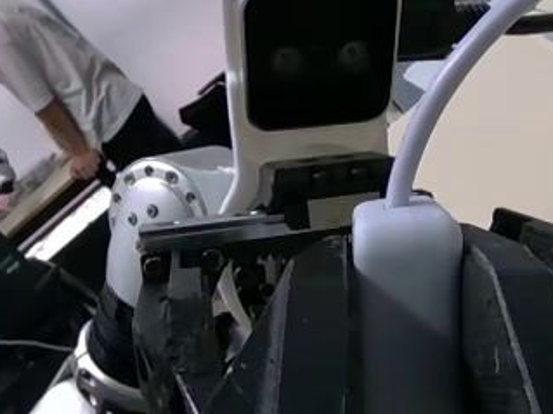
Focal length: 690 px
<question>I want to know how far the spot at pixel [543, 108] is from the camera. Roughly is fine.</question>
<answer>0.51 meters.</answer>
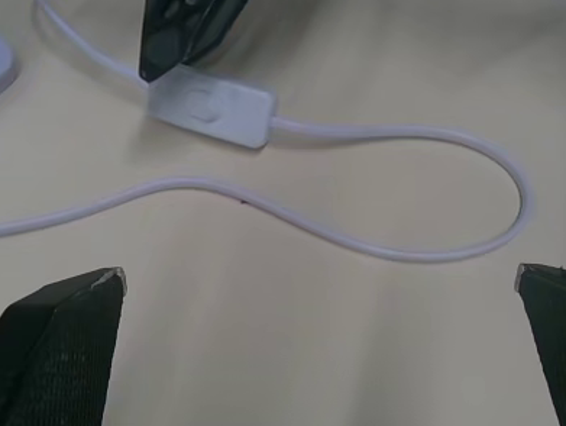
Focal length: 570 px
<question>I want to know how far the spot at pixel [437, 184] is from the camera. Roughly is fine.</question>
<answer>0.24 meters.</answer>
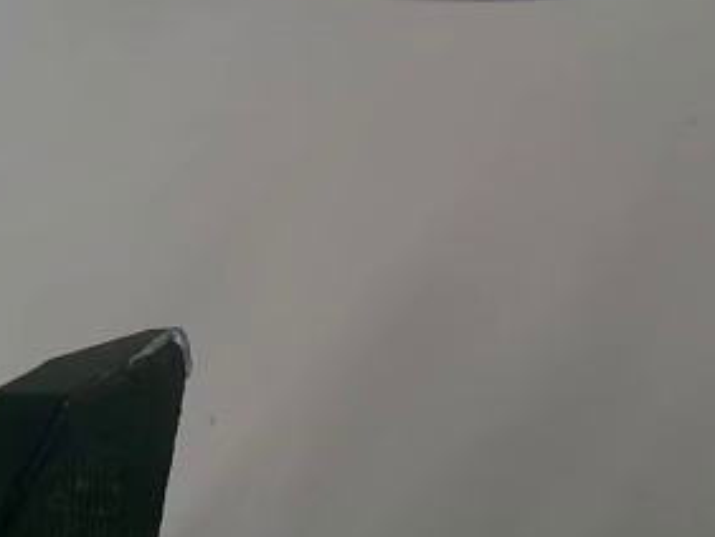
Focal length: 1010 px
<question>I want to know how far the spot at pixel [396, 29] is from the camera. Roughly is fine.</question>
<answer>0.25 meters.</answer>
